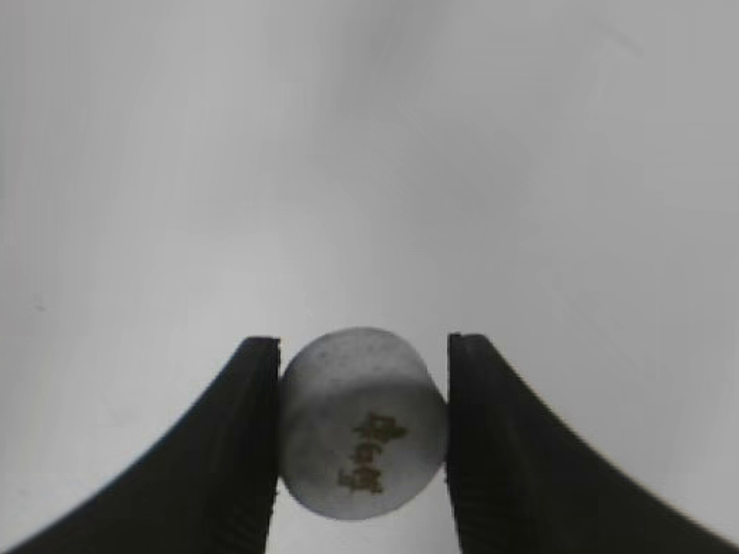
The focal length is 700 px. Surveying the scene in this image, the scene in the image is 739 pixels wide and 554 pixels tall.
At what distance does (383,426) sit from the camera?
11.0 centimetres

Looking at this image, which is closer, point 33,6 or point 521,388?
point 521,388

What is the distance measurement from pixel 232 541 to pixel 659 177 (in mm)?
305

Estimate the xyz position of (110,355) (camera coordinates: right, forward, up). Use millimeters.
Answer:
(-118, 324, -36)

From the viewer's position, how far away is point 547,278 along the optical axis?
0.334 meters

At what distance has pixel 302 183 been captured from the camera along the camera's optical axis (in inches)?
12.70

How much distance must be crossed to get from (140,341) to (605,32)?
26.1 centimetres

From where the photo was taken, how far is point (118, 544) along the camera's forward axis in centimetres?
6.6

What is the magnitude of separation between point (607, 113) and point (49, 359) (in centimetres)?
28.3

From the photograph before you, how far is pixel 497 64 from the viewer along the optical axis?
0.324 m

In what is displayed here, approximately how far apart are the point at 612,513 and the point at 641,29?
310mm

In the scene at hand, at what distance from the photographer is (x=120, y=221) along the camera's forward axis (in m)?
0.319

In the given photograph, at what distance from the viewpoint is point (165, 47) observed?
1.029 feet

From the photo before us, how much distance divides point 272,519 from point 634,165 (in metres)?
0.239

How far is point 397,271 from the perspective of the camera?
32.9cm

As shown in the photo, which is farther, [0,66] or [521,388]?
[0,66]

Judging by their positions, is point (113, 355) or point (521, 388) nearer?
point (521, 388)

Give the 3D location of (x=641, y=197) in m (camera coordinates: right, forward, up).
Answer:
(0.130, 0.333, 0.038)

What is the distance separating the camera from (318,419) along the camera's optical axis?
0.109m

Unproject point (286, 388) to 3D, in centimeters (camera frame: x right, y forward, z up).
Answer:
(-1.3, 11.4, -1.8)

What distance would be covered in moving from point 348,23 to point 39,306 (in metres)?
0.191
